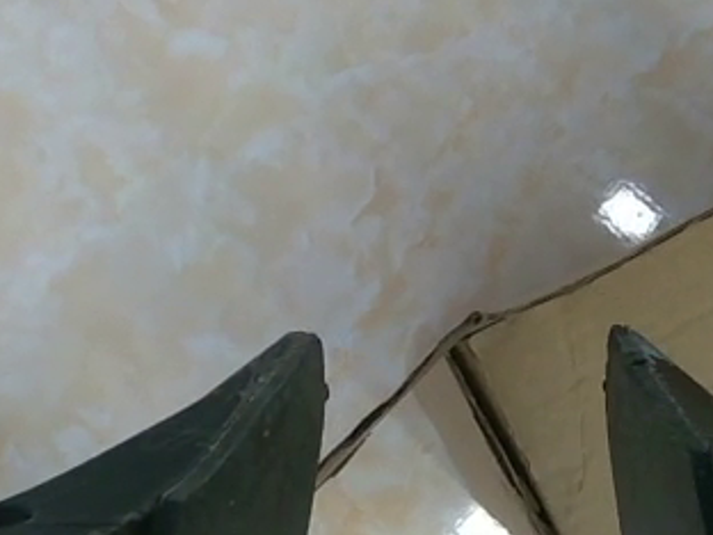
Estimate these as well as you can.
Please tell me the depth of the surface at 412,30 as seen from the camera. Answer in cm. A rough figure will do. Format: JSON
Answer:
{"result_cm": 40}
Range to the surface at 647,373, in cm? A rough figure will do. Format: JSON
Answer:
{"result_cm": 12}
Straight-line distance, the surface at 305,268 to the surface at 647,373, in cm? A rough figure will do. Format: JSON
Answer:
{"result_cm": 28}
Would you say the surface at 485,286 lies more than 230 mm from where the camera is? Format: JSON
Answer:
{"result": true}
